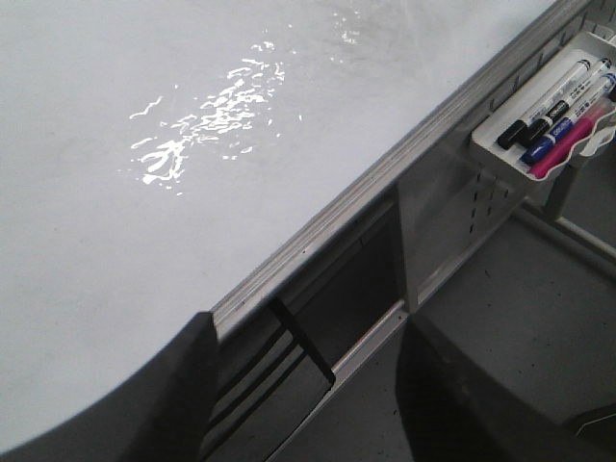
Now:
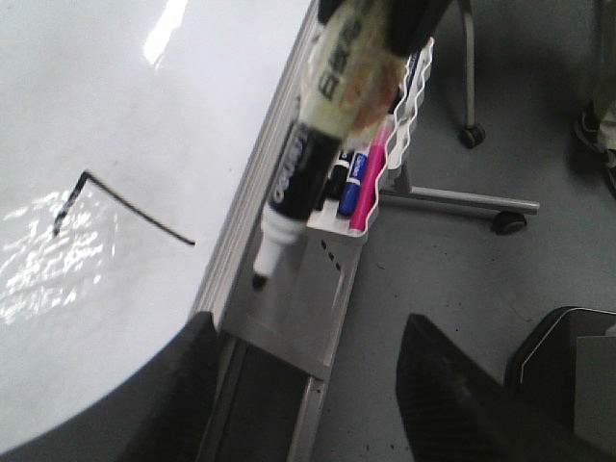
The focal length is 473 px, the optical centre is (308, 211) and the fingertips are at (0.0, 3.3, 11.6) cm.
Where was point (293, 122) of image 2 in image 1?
[552, 36]
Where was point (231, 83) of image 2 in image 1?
out of view
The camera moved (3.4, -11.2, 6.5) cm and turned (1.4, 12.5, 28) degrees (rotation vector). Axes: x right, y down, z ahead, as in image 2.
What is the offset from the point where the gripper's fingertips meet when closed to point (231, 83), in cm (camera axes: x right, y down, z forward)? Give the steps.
In image 1: out of view, so can't triangulate
Depth ≈ 30.1 cm
Right of the camera = (x − centre x) × depth ÷ focal length = (231 − 308) × 30.1 ÷ 473 = -4.9 cm
Down from the camera = (y − centre y) × depth ÷ focal length = (83 − 211) × 30.1 ÷ 473 = -8.1 cm
Offset = (right, down, depth) − fingertips = (-4.9, -8.1, 30.1) − (0.0, 3.3, 11.6) = (-4.9, -11.4, 18.5) cm
Between the fingers? no
